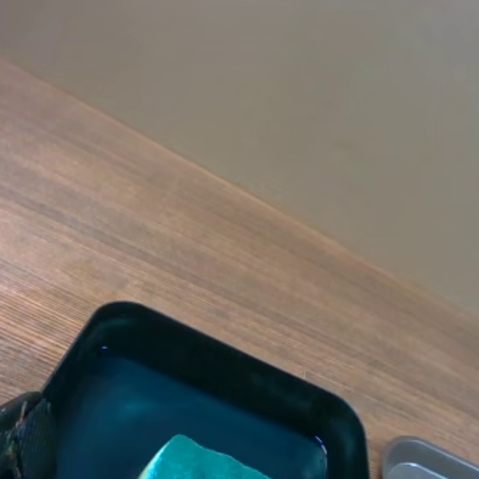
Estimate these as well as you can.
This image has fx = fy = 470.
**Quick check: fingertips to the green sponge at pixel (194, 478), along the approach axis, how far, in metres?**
0.085

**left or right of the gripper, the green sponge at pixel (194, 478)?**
left

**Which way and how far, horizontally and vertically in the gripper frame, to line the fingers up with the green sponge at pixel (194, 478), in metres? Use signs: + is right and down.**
(-0.044, 0.128)

